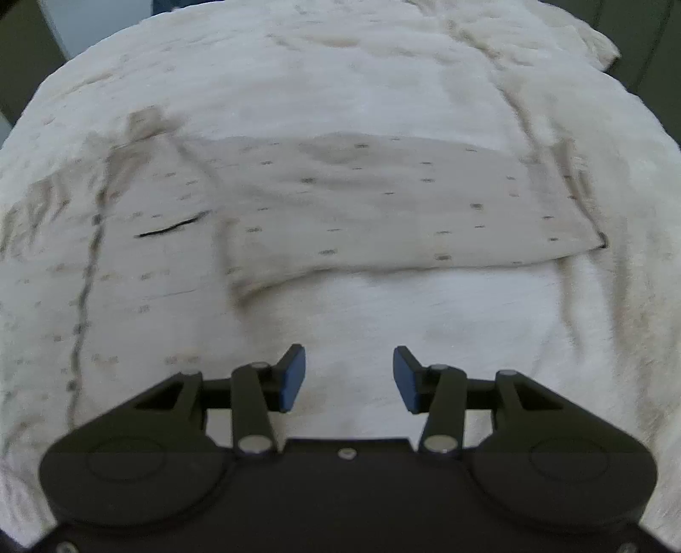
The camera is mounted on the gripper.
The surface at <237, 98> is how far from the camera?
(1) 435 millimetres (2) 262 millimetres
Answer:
(1)
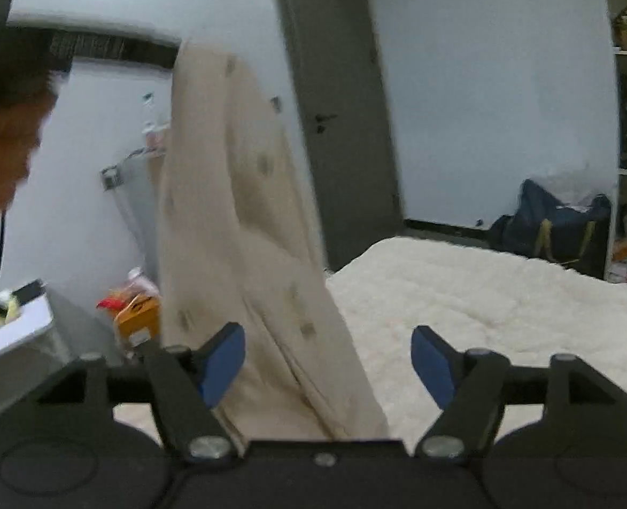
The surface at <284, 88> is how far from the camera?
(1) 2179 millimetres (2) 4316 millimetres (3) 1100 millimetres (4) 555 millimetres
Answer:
(1)
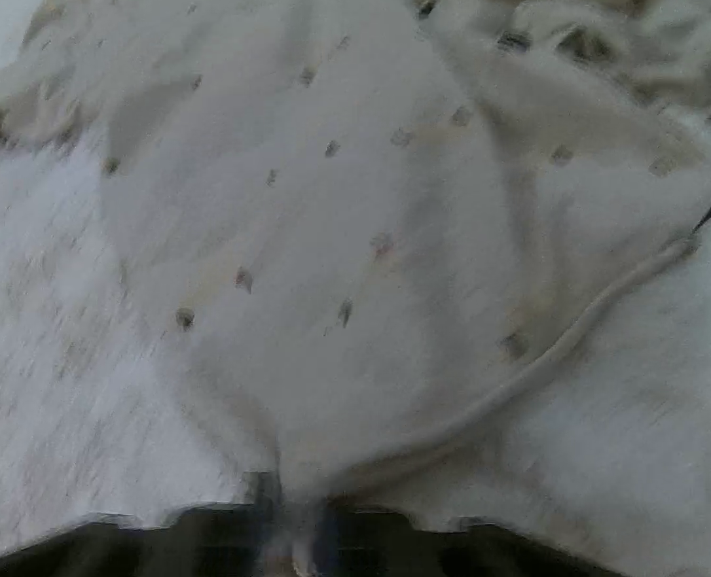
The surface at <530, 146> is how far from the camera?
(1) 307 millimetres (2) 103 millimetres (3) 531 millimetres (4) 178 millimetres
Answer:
(4)
